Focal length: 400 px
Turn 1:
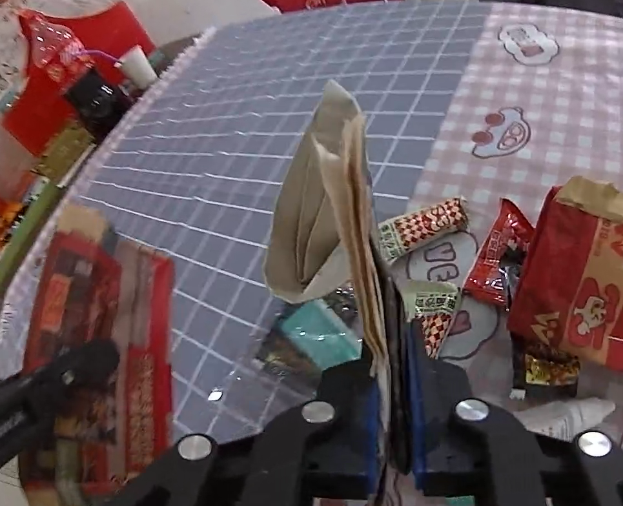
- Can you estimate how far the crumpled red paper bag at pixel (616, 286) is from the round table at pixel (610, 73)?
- 0.262m
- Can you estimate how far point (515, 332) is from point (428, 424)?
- 0.125m
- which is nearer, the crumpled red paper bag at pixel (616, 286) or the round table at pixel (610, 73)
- the crumpled red paper bag
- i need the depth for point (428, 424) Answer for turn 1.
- 0.077m
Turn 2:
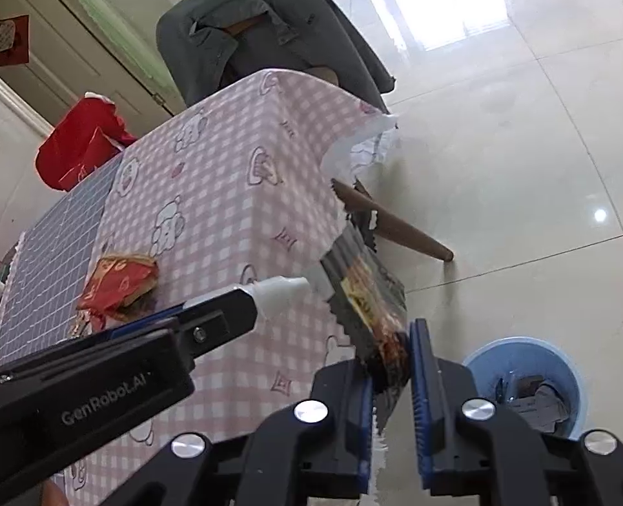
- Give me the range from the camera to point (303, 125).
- 0.536m
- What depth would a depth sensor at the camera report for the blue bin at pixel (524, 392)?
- 0.694m
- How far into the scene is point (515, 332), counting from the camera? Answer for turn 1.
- 0.176m
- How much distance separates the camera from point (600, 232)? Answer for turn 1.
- 0.144m
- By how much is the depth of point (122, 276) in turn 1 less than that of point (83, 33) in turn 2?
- 1.645m
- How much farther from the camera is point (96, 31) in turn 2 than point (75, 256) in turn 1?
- 1.684m
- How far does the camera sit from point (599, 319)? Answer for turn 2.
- 0.716m
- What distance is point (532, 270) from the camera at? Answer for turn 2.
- 0.865m
